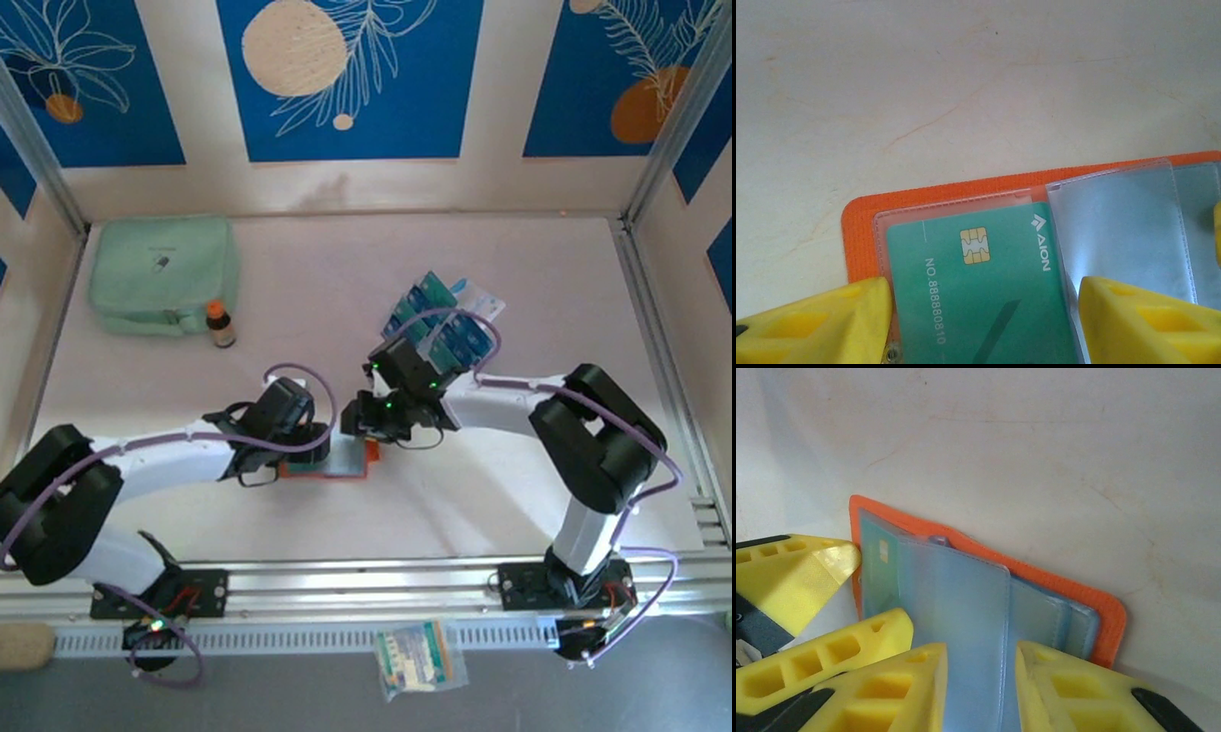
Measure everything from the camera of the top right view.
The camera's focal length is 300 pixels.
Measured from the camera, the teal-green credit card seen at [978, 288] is 10 centimetres away.
